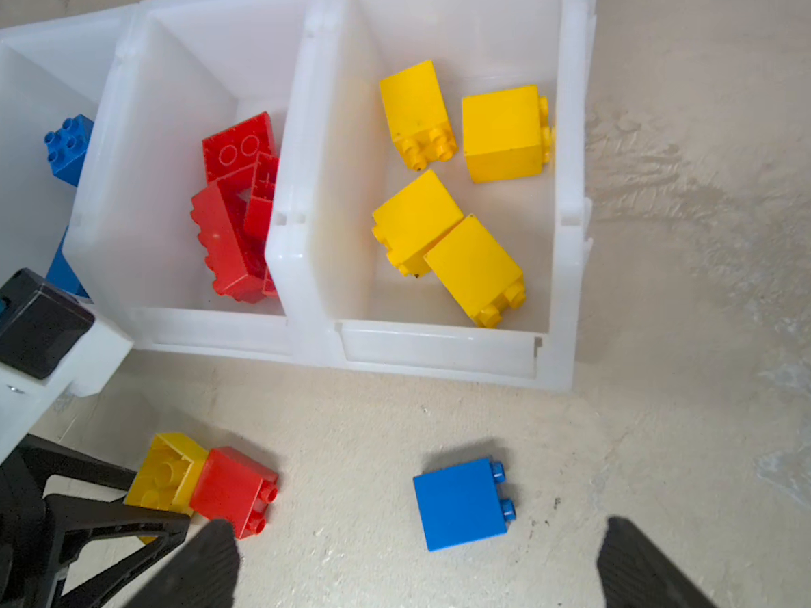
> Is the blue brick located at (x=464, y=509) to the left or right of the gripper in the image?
Right
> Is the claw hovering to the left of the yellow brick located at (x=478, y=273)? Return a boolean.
True
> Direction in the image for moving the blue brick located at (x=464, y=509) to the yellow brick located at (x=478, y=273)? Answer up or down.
Up
